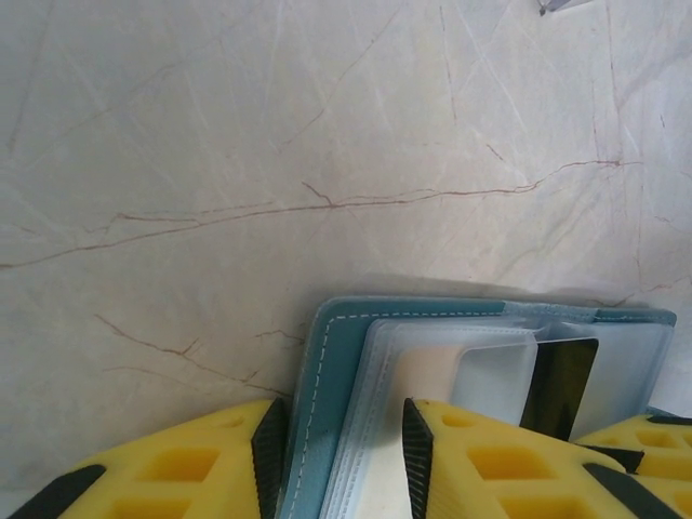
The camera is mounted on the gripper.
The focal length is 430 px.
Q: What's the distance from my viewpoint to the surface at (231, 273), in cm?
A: It's roughly 7.8 cm from the lens.
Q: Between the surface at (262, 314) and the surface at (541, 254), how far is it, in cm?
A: I'd say 8.3 cm.
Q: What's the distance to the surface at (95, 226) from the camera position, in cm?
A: I'd say 6.6 cm.
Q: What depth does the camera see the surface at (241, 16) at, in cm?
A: The camera is 6.7 cm from the surface at (241, 16).
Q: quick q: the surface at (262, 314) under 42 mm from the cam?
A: no
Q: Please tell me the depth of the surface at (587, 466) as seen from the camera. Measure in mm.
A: Depth: 61 mm.
